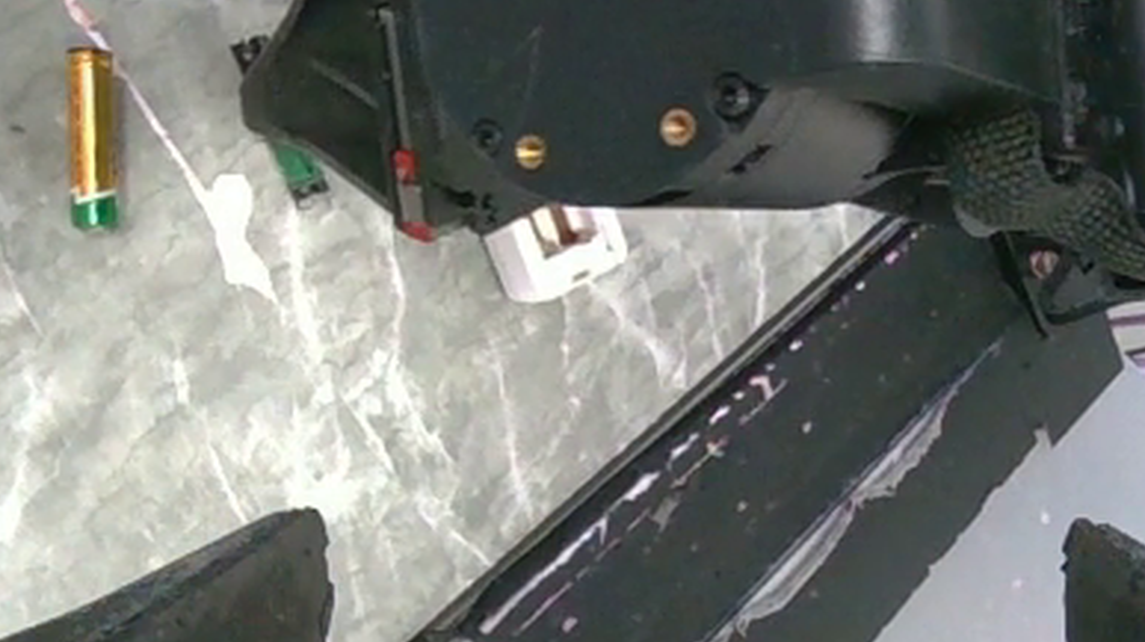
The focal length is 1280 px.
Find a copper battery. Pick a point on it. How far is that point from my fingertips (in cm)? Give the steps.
Where the fingertips would meet: pixel (690, 546), depth ≈ 14.9 cm
Copper battery: pixel (87, 63), depth ≈ 30.1 cm
Forward = object depth - fingertip depth = 30.1 - 14.9 = 15.2 cm
Right of the fingertips ≈ -14.9 cm
Down from the fingertips ≈ -9.6 cm
Total distance = √(forward² + right² + down²) = √(15.2² + (-14.9)² + (-9.6)²) = 23.3 cm
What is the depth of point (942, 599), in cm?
51.2
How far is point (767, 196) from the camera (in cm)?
16.6
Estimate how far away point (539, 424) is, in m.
0.394
